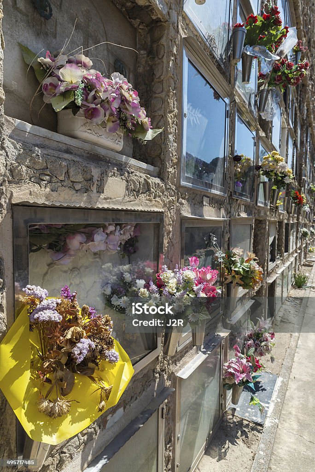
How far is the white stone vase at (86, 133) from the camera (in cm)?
139.6
